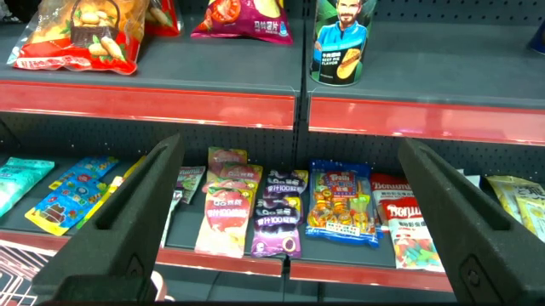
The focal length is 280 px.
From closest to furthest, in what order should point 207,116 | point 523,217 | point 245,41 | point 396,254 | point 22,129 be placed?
point 207,116 → point 245,41 → point 396,254 → point 523,217 → point 22,129

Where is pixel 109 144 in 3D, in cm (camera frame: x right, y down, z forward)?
(-47.4, -3.9, 82.4)

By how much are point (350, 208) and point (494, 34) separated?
43.0cm

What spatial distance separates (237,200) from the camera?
0.664 m

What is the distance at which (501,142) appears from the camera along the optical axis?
0.325 metres

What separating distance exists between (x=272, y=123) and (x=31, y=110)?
32.4 centimetres

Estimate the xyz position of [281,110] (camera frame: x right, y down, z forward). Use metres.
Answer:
(0.013, -0.055, 0.336)

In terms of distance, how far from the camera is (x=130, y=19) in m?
0.387

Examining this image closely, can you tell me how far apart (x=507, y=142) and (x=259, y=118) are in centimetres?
29.3

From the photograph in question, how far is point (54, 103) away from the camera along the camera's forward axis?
1.204 feet

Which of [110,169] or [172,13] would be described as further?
[110,169]

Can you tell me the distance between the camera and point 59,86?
361 millimetres

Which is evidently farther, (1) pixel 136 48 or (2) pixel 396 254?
(2) pixel 396 254

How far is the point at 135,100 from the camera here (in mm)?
349

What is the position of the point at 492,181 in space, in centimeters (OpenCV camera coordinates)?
(60.4, 6.6, 75.3)

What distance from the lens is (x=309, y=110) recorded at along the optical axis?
0.332 metres

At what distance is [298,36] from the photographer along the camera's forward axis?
1.548 feet

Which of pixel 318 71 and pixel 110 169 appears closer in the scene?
pixel 318 71

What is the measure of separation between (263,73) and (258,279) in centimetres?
52.8

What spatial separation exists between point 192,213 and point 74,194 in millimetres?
312

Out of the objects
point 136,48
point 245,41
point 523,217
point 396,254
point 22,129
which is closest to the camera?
point 136,48

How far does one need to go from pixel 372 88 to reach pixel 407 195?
1.453ft

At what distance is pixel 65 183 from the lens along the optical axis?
72.6 cm
